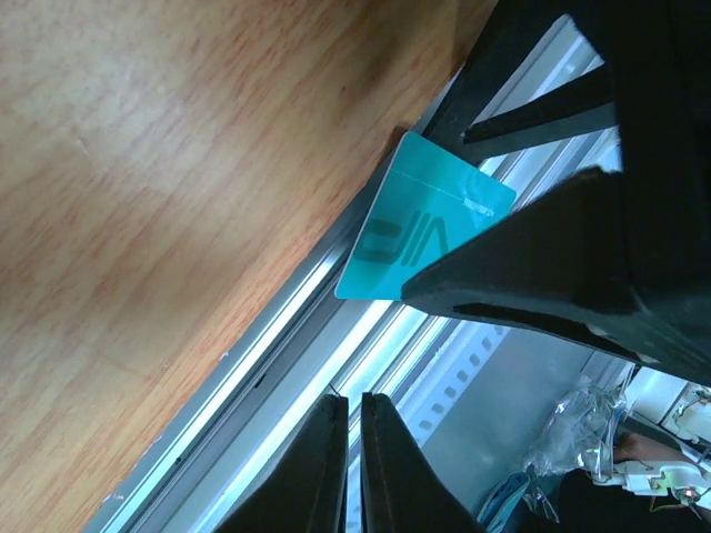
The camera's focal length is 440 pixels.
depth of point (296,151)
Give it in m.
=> 0.102 metres
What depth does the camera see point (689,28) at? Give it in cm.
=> 5.9 centimetres
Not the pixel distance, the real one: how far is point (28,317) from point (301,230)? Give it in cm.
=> 6.2 centimetres
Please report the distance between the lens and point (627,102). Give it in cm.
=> 6.2 centimetres
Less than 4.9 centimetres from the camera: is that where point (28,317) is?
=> nope
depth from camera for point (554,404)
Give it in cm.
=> 46.1 centimetres
